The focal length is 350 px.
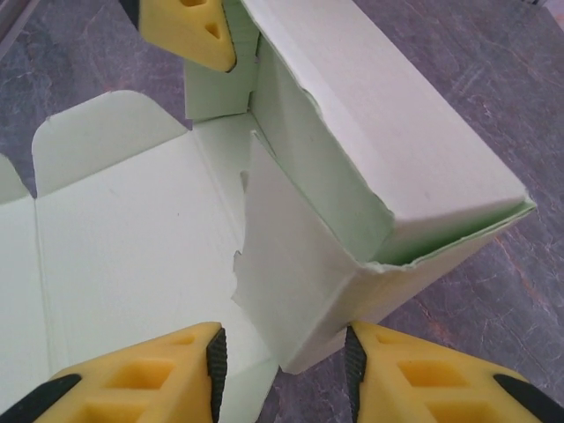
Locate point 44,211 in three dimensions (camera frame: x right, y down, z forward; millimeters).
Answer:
(-148, 1, 210)

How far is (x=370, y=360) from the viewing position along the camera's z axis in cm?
7.2

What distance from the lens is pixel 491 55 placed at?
46.3 cm

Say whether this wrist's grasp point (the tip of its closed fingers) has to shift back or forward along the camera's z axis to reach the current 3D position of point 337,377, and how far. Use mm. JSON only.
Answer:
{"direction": "forward", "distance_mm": 125}

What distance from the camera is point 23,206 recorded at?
21.0 cm

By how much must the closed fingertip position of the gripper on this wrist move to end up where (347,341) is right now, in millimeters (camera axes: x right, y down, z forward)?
(16, 0, -1)

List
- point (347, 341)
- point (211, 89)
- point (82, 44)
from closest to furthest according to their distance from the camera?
1. point (347, 341)
2. point (211, 89)
3. point (82, 44)

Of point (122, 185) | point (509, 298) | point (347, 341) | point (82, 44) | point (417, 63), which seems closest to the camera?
point (347, 341)

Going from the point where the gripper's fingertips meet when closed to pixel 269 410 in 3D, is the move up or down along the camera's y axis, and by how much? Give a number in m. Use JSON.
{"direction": "down", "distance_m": 0.083}

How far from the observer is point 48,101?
0.902ft

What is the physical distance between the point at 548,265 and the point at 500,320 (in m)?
0.08

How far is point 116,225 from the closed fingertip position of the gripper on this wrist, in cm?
15.5

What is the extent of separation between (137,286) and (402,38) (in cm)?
42.7

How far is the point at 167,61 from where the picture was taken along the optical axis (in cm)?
32.7

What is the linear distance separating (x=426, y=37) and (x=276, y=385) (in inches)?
17.93

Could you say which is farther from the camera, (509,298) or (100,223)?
(509,298)

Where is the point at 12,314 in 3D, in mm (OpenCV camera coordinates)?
(-146, 57, 183)

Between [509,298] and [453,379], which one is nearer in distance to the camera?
[453,379]

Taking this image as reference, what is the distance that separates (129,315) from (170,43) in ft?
0.46

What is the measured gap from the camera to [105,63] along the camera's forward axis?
309 millimetres

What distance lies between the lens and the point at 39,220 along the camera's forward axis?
20.7 centimetres

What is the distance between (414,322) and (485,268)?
0.289 feet

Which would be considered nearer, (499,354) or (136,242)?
(136,242)

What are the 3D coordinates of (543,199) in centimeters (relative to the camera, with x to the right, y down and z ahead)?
(25.8, -0.9, 34.2)

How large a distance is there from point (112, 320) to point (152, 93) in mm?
202

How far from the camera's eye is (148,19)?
0.12 metres

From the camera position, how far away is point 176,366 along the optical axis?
0.221ft
